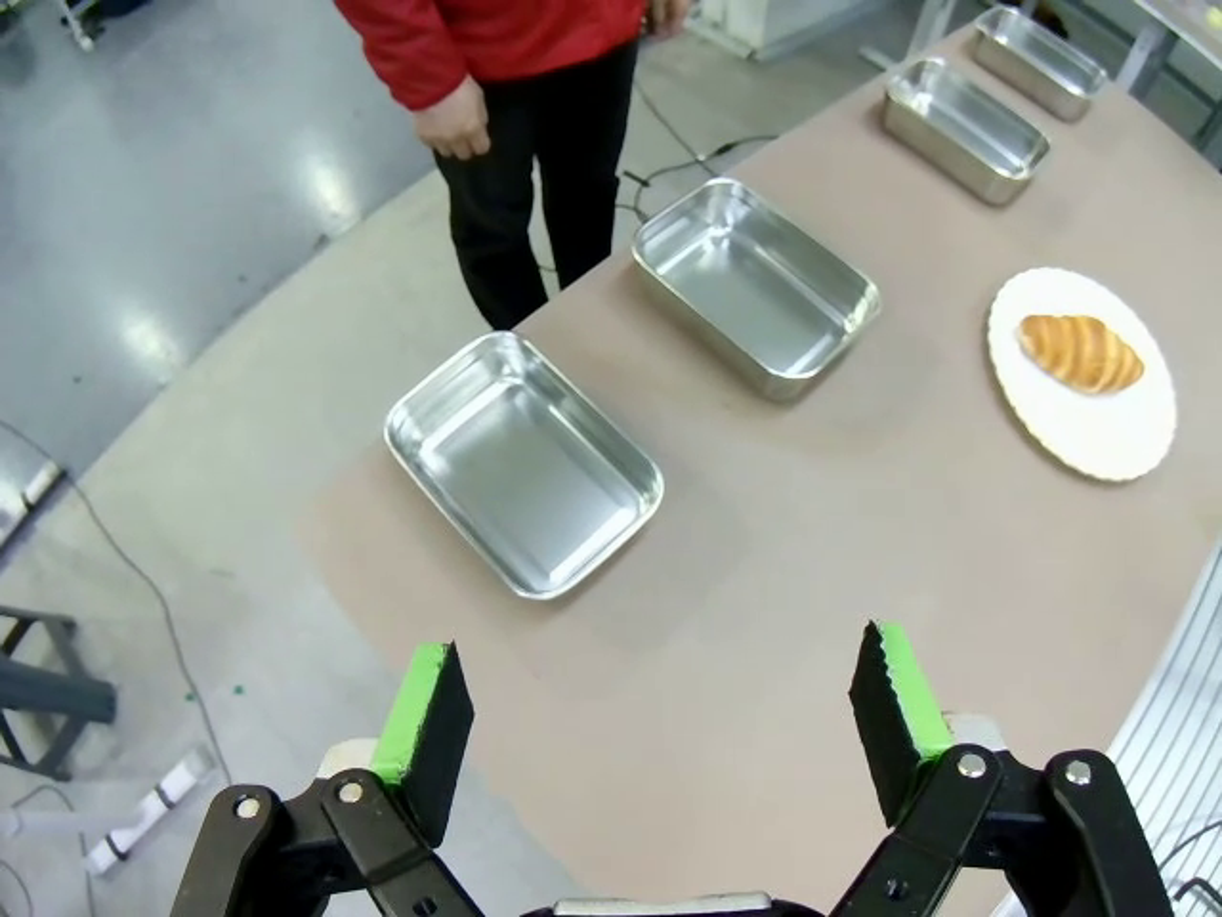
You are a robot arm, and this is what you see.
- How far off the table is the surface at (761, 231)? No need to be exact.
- 3 centimeters
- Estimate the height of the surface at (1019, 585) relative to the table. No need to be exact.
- 0 centimeters
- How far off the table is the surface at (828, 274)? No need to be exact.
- 3 centimeters
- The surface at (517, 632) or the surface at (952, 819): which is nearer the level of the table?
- The surface at (517, 632)
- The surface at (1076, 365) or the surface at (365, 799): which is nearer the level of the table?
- The surface at (1076, 365)
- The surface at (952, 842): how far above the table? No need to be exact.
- 40 centimeters
